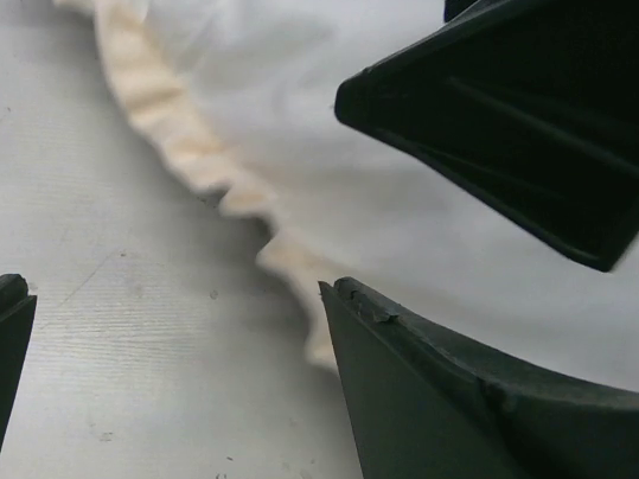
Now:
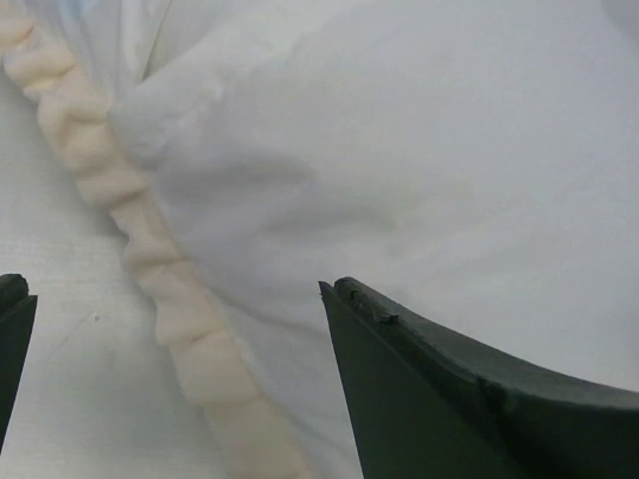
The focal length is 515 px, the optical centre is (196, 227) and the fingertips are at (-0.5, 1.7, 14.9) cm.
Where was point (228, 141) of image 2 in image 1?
[262, 13]
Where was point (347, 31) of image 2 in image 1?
out of view
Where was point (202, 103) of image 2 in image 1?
out of view
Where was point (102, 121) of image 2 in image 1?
[140, 26]
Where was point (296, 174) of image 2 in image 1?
[326, 34]
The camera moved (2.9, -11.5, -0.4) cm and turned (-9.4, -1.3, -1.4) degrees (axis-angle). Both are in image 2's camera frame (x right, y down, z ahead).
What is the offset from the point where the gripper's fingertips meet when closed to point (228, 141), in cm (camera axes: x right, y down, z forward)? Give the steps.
Match in image 1: (262, 13)
Lens distortion: small
Corrected for the turn = (262, 13) rotated by (9.4, 1.3, 1.4) degrees = (287, -93)
Shift in y = -93 - 141 = -234 px
Pixels from centre = -93 - 227 = -320 px
Depth = (focal length * move down - pixels from centre * move ahead) / shift = (515 * (-11.5) - (-320) * (-0.4)) / (-234) = (-5922.5 - 128) / (-234) = -6050.5 / (-234) = 25.9 cm
Right of the camera = (x - centre x) * depth / focal length = (228 - 196) * 25.9 / 515 = 1.6 cm
Down from the camera = (y - centre y) * depth / focal length = (141 - 227) * 25.9 / 515 = -4.3 cm
From the fingertips = (right, down, depth) - fingertips = (1.6, -4.3, 25.9) - (-0.5, 1.7, 14.9) = (2.1, -6.0, 11.0) cm
Is that point where the fingertips would close? no
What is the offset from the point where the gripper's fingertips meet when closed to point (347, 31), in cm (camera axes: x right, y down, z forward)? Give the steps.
Match in image 1: out of view, so can't triangulate
Estimated depth ≈ 24.8 cm
Right of the camera = (x - centre x) * depth / focal length = (347 - 196) * 24.8 / 515 = 7.3 cm
Down from the camera = (y - centre y) * depth / focal length = (31 - 227) * 24.8 / 515 = -9.4 cm
From the fingertips = (right, down, depth) - fingertips = (7.3, -9.4, 24.8) - (-0.5, 1.7, 14.9) = (7.8, -11.1, 9.9) cm
Is that point where the fingertips would close? no
